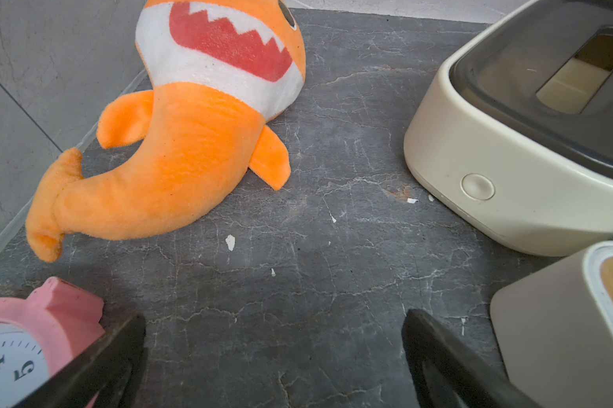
Tell me how much farther the gripper must advance to line up with the lid seen at (x=558, y=74). 4.0 in
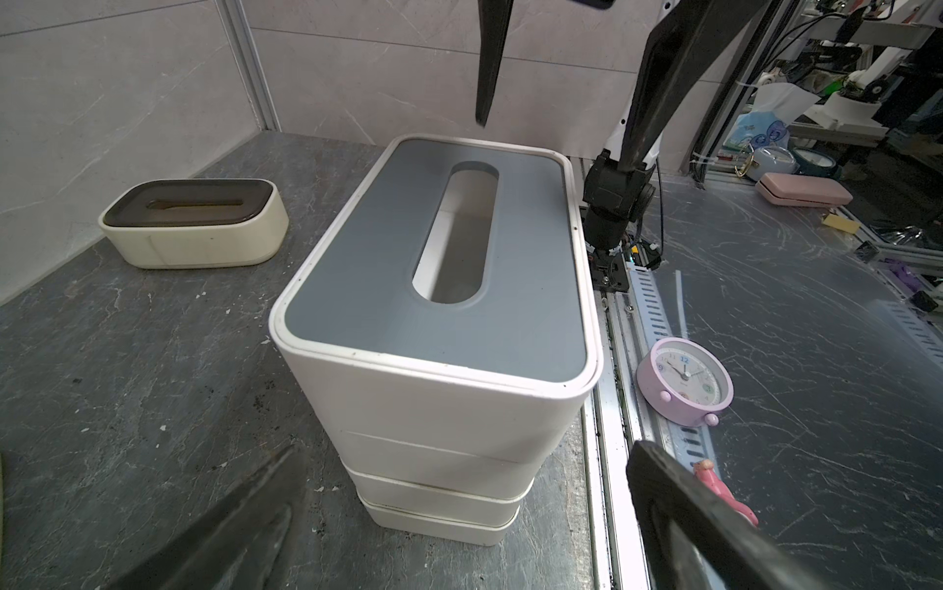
Tell me how much farther the gripper must advance to line up with the white alarm clock seen at (x=685, y=384). 8.2 in
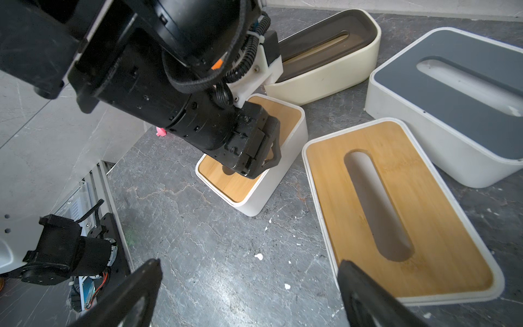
Tell me how much farther the gripper must advance to line up with the wooden lid seen at (x=445, y=267). 1.7 in
